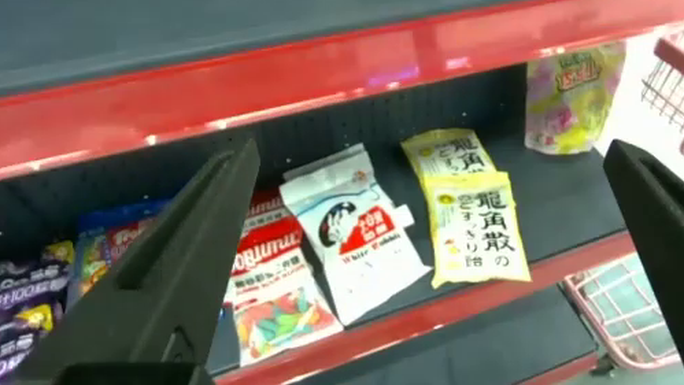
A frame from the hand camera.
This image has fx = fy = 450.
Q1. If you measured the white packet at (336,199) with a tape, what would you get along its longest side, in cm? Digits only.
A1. 21.2

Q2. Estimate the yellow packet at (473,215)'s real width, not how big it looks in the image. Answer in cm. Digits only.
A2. 12.6

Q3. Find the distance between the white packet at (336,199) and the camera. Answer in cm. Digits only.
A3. 65.3

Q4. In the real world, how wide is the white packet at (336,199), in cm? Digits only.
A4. 12.3

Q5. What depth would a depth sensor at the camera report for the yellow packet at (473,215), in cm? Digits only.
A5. 66.9

